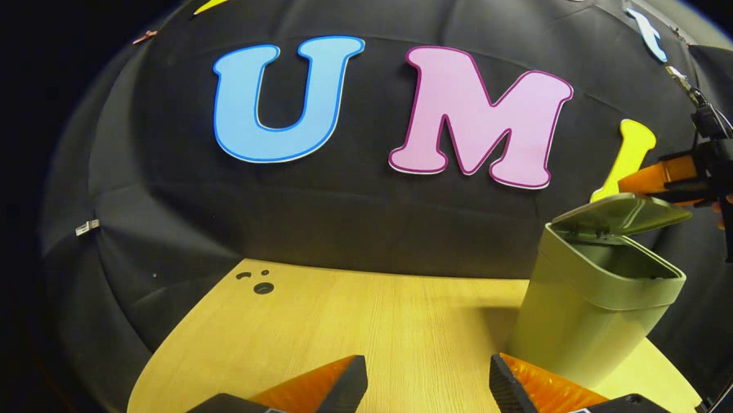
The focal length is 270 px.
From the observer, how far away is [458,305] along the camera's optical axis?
0.518 metres

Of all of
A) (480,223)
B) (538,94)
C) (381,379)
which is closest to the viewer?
(381,379)

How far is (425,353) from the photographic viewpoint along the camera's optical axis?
381 mm

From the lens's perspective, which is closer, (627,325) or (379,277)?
(627,325)

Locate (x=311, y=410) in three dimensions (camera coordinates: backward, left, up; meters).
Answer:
(-0.076, 0.030, -0.092)

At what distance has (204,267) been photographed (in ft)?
2.140

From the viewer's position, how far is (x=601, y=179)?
1.423ft

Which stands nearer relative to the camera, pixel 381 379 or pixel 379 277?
pixel 381 379

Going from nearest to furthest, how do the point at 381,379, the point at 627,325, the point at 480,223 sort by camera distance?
the point at 627,325
the point at 381,379
the point at 480,223

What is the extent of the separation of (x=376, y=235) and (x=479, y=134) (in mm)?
330

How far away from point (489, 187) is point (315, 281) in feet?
1.567

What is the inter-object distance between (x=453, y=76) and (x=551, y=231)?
35.7 centimetres

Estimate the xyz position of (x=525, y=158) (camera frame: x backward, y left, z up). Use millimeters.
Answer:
(-459, -318, 126)

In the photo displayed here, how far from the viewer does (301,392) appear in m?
0.091

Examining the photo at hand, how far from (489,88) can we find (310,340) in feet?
2.079

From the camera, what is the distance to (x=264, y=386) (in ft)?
0.973

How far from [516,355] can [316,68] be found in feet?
2.296

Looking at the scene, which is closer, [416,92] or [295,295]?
[416,92]

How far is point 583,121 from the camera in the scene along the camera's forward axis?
0.402 metres

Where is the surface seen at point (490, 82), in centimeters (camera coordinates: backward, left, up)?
(-41.4, -21.7, 28.5)

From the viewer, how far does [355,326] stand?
45.7 cm

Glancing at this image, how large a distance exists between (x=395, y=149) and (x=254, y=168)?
30.6cm

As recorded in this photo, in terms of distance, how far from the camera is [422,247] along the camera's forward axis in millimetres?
586
